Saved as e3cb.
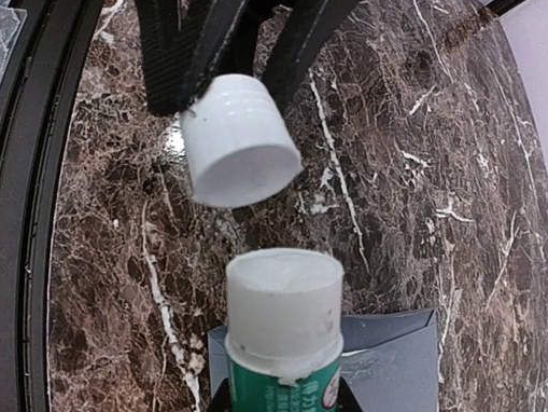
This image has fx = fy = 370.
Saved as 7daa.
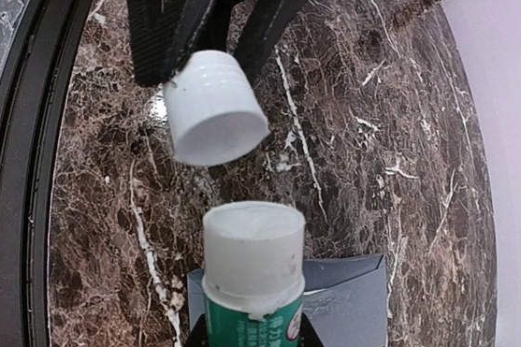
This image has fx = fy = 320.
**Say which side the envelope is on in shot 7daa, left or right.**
right

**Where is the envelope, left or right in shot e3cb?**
right

